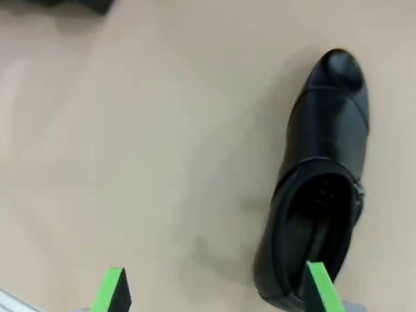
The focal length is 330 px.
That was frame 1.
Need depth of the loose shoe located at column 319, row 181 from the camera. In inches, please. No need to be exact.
The camera sees the loose shoe located at column 319, row 181 at a depth of 10 inches.
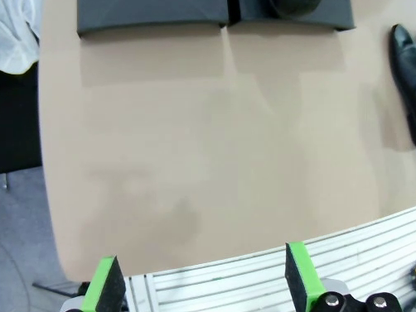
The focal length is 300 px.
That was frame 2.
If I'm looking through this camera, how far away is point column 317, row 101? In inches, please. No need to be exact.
From where the picture was taken, point column 317, row 101 is about 19 inches away.
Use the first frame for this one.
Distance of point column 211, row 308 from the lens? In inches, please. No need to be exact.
Point column 211, row 308 appears at a camera distance of 13 inches.
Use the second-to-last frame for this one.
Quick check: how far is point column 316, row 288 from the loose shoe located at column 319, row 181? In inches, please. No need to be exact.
The direct distance between point column 316, row 288 and the loose shoe located at column 319, row 181 works out to 6 inches.
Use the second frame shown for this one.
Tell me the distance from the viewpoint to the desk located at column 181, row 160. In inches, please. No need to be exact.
Looking through the camera, the desk located at column 181, row 160 is about 17 inches away.
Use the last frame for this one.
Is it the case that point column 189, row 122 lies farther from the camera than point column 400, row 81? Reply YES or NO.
NO
